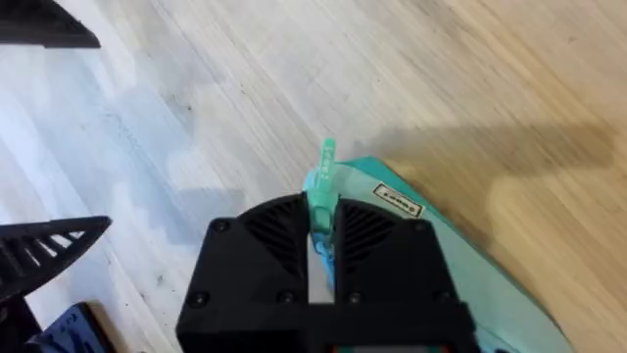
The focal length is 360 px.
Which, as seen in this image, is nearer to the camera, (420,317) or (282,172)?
(420,317)

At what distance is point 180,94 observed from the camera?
32.3 centimetres

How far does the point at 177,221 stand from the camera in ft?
1.075

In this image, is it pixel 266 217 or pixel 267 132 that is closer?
pixel 266 217

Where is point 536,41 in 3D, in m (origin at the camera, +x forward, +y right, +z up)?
(0.244, 0.149, 0.088)

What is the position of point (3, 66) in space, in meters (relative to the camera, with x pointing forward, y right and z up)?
(0.387, -0.339, 0.113)

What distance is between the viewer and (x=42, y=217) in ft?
1.225

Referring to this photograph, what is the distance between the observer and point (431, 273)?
12.2cm

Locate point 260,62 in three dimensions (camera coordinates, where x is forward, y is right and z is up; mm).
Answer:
(301, -49, 92)

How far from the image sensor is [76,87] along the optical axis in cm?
35.8

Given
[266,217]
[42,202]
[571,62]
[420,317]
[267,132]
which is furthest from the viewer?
[42,202]

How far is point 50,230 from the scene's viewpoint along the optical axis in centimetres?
16.2

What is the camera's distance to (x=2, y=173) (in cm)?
38.9

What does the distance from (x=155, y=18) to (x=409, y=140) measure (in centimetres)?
25.6

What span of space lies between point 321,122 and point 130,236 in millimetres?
216

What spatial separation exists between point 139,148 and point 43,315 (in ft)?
0.702

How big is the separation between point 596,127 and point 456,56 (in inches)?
4.03

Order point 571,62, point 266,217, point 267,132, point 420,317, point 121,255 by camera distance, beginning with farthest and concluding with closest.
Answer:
1. point 121,255
2. point 267,132
3. point 571,62
4. point 266,217
5. point 420,317

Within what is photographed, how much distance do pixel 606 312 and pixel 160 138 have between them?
0.371 meters

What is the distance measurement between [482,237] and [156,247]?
281 millimetres

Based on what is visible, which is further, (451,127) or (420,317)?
(451,127)

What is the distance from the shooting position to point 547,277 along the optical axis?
0.808 feet

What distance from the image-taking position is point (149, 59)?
1.091 ft
